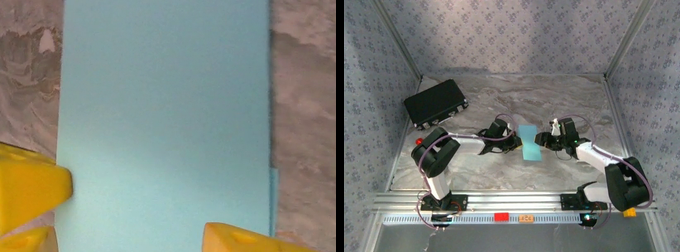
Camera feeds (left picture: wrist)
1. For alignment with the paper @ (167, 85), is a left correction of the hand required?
No
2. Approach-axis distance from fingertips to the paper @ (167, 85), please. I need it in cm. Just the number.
8.5
